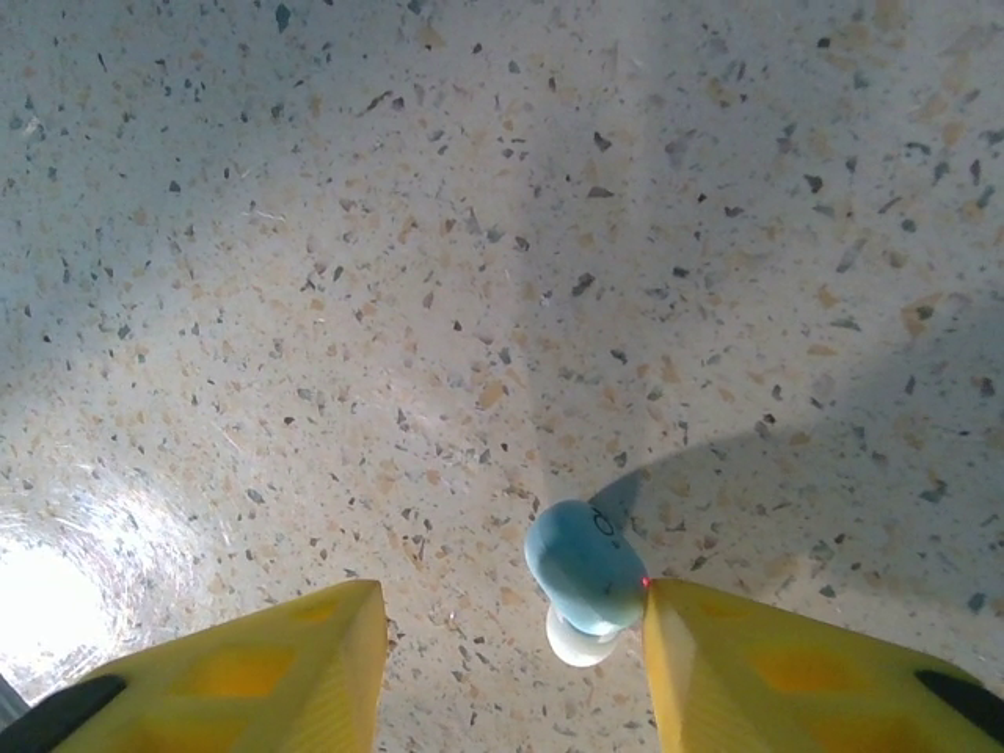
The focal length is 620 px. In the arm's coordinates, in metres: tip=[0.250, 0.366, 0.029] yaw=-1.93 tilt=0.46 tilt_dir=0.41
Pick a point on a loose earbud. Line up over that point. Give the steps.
Loose earbud: at (587, 568)
Going straight down, the gripper lands at: (527, 590)
Offset right in the picture ~ 0.010 m
Offset up in the picture ~ 0.006 m
Picture right, in the arm's axes = (cos(yaw), sin(yaw)) = (cos(-1.93), sin(-1.93)) = (-0.352, -0.936)
Picture up, in the arm's axes = (-sin(yaw), cos(yaw)) = (0.936, -0.352)
Move = offset right * picture right + offset up * picture up = 0.010 * (-0.352, -0.936) + 0.006 * (0.936, -0.352) = (0.002, -0.011) m
New position = tip + move = (0.250, 0.366) + (0.002, -0.011) = (0.252, 0.355) m
Length of the move = sqrt(0.002**2 + (-0.011)**2) = 0.011 m
Already lined up (within 0.02 m)? 0.011 < 0.02, so yes
